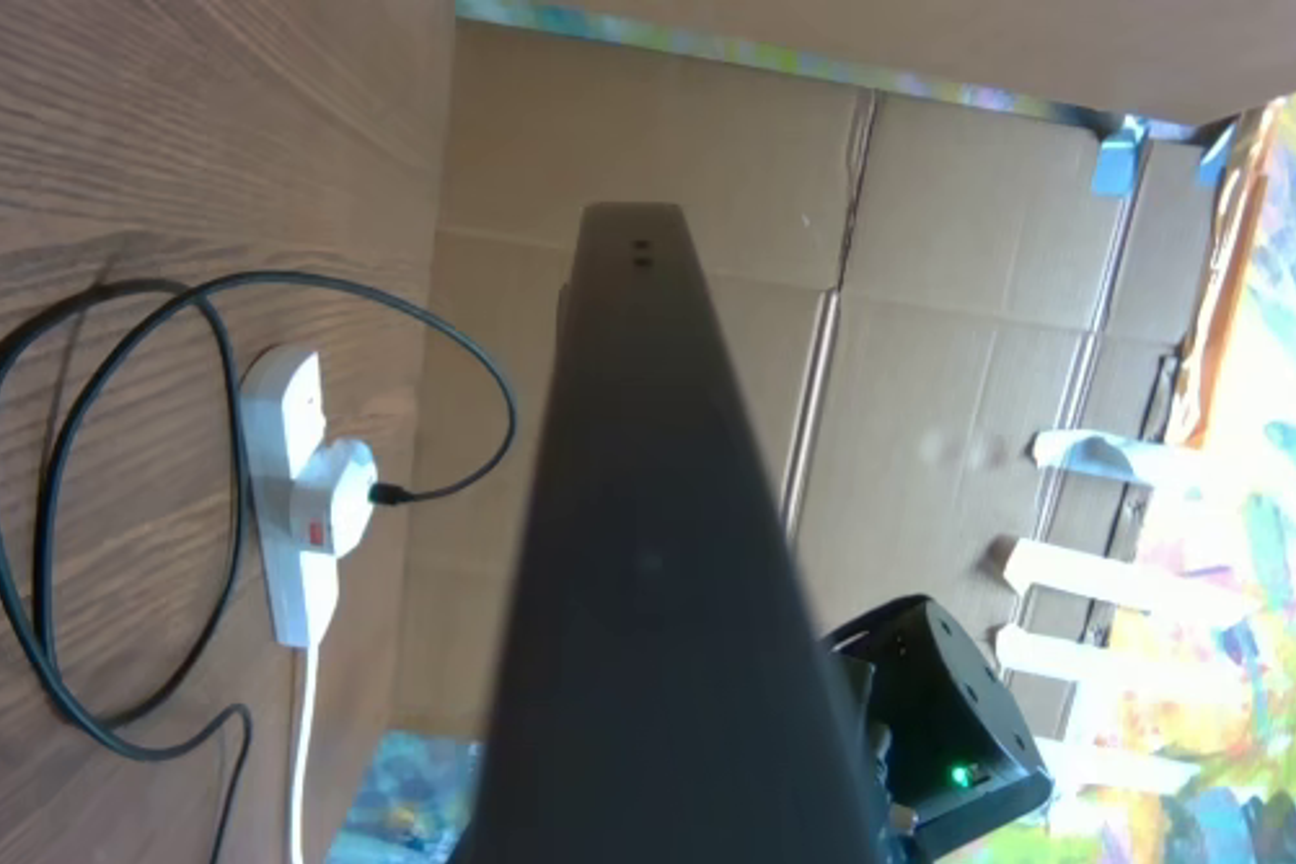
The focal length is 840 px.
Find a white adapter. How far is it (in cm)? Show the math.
Pixel: (314, 479)
Endpoints: (253, 503), (371, 485)
Size in pixels = √((371 − 253)² + (503 − 485)²) = 119 px
Actual size ≈ 6.5 cm
Distance from the camera = focal length × actual size ÷ size in pixels = 840 × 6.5 ÷ 119 = 45.9 cm
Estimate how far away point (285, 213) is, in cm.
46.9
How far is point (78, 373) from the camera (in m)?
0.295
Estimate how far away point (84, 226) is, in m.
0.286
